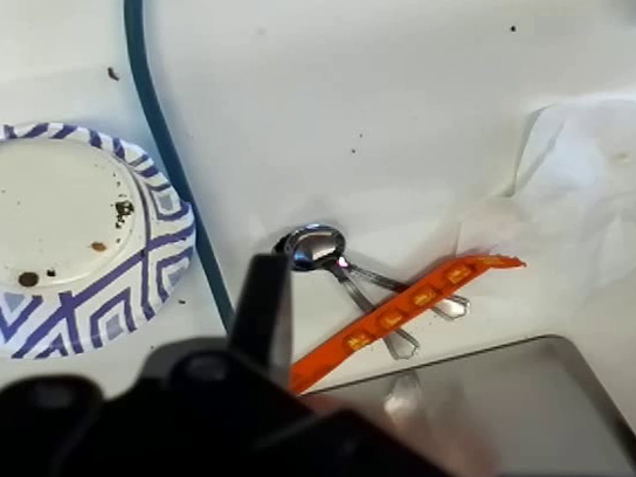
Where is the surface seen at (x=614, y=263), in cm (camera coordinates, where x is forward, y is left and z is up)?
(59.5, -20.9, -1.8)

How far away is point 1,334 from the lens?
0.47 metres

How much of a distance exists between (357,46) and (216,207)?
0.403 ft

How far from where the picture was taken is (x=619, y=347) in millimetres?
668

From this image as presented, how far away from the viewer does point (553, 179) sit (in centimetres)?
53.2

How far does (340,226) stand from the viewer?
1.722 ft

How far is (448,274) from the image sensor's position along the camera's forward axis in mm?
553

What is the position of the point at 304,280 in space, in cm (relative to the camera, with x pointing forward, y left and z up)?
(54.2, 0.8, -2.6)

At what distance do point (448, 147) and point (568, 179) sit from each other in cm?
8.7

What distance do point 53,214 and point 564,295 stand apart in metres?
0.35

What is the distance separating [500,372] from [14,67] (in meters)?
0.39

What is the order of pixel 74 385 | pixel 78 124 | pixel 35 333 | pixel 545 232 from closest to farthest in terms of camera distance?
1. pixel 74 385
2. pixel 78 124
3. pixel 35 333
4. pixel 545 232

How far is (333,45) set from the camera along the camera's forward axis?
0.45 metres

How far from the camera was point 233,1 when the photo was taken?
0.42 metres

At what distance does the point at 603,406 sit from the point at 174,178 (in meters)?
0.34

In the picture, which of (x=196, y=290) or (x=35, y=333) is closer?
(x=35, y=333)

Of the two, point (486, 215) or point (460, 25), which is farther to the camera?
point (486, 215)

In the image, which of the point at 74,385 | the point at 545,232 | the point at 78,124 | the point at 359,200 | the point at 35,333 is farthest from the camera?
the point at 545,232

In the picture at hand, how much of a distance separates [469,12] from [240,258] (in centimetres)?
19.8

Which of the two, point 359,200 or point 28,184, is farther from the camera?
point 359,200

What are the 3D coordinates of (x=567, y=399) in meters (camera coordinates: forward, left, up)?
(0.597, -0.175, -0.112)

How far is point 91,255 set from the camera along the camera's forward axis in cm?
49.2

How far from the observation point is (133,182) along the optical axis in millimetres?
465
